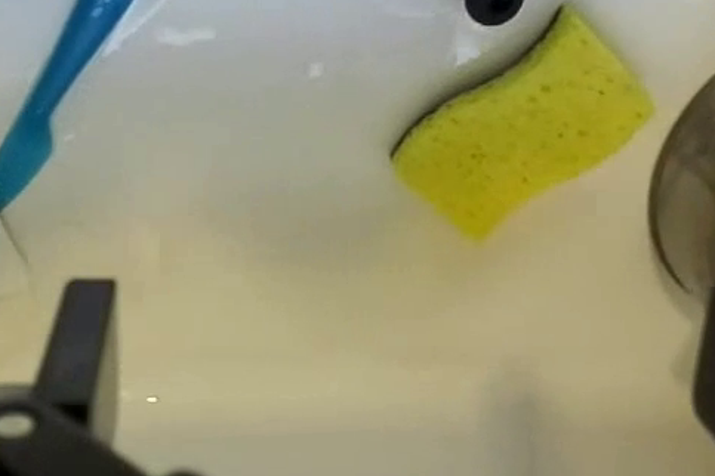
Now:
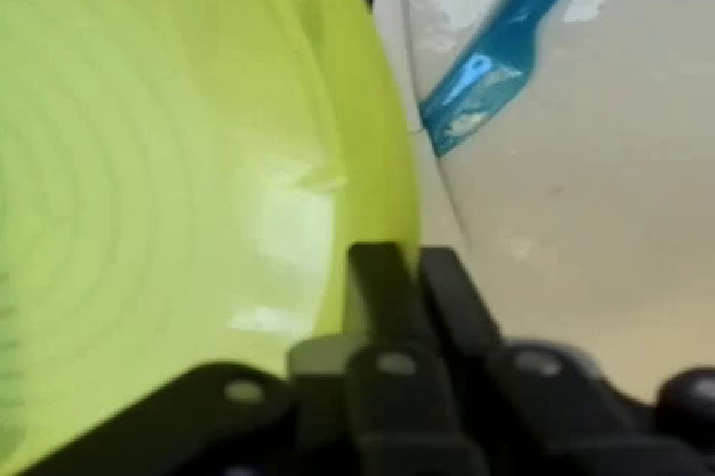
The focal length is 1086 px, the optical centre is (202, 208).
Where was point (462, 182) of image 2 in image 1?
[17, 224]
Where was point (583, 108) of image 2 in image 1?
[88, 166]
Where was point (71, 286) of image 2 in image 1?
out of view
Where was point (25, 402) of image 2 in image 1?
out of view
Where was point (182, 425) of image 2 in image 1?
on the gripper
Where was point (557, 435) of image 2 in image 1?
on the gripper
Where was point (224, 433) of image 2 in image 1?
on the gripper
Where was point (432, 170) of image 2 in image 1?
out of view
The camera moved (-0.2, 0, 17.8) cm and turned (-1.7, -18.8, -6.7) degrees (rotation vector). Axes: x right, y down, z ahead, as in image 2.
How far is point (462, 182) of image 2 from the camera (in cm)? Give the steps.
Same point in image 1: (17, 224)
Lens distortion: small
Corrected for the turn = (17, 224) rotated by (1.7, 18.8, 6.7) degrees = (377, 191)
Shift in x = 377 - 462 = -85 px
Pixels from centre = 377 - 202 = 175 px
Depth = (focal length · move right - pixels from centre · move ahead) / shift = (1086 · (-0.2) - 175 · 17.8) / (-85) = (-217.2 - 3115) / (-85) = -3332.2 / (-85) = 39.2 cm
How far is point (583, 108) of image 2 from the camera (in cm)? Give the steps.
Same point in image 1: (88, 166)
Lens distortion: small
Corrected for the turn = (88, 166) rotated by (1.7, 18.8, 6.7) degrees = (456, 140)
Shift in x = 456 - 583 = -127 px
Pixels from centre = 456 - 202 = 254 px
Depth = (focal length · move right - pixels from centre · move ahead) / shift = (1086 · (-0.2) - 254 · 17.8) / (-127) = (-217.2 - 4521.2) / (-127) = -4738.4 / (-127) = 37.3 cm
